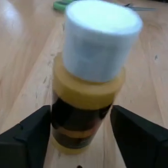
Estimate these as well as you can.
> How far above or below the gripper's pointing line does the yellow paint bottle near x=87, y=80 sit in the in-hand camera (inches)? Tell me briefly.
Shift 1.4 in up to line up.
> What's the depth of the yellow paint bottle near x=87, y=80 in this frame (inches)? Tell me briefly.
Approximately 2.3 in.
